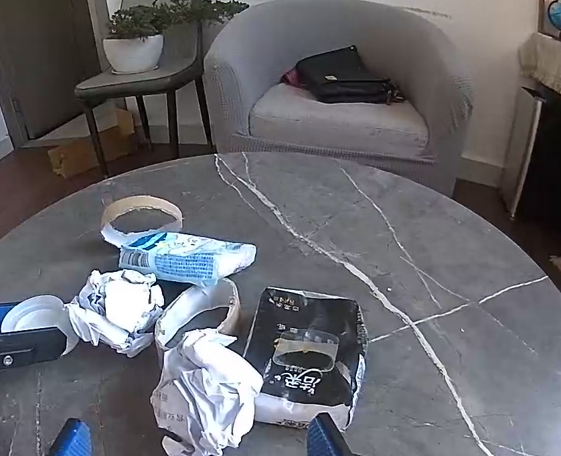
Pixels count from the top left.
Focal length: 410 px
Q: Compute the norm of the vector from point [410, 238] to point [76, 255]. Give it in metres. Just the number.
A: 0.26
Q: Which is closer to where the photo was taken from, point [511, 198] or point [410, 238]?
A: point [410, 238]
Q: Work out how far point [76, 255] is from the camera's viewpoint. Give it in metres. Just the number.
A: 0.29
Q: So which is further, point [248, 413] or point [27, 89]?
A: point [27, 89]
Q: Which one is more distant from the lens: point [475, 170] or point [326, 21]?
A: point [475, 170]
